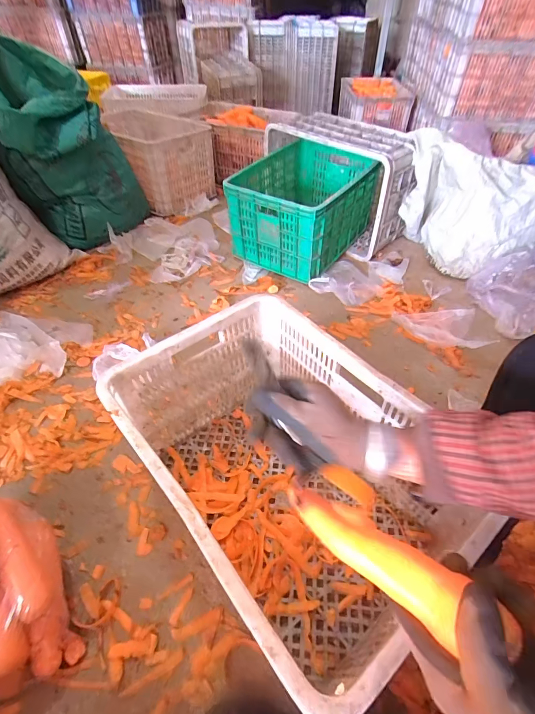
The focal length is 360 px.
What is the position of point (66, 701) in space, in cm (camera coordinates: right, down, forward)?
(-28.2, 48.8, 50.1)

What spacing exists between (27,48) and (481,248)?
1.522 m

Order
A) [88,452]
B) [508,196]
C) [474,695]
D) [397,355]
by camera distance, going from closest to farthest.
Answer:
[474,695], [88,452], [397,355], [508,196]

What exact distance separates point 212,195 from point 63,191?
650mm

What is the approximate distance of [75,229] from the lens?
1.267 metres

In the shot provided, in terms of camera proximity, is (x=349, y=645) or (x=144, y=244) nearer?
(x=349, y=645)

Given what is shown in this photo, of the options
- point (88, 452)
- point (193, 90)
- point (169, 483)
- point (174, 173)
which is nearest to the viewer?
point (169, 483)

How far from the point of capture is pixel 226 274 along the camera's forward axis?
1.238 meters

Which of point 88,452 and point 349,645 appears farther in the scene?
point 88,452

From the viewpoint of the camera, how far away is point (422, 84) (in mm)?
1965

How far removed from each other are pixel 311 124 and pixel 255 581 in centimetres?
145.5

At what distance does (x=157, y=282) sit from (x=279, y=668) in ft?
3.605

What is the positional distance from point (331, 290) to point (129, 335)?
62.8 centimetres

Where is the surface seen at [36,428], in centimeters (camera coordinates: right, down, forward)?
(-51.5, 16.1, 81.6)

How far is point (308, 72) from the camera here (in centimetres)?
233.8

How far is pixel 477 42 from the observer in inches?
56.89

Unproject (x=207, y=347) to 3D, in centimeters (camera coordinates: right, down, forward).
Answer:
(-11.1, -1.7, 67.2)

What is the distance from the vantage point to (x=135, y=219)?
1383 millimetres

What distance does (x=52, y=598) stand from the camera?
1.679ft

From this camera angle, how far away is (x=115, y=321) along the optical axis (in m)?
1.074

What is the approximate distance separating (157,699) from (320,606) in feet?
0.867

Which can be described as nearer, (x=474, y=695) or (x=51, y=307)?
(x=474, y=695)

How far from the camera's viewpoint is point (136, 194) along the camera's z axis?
142.1 centimetres
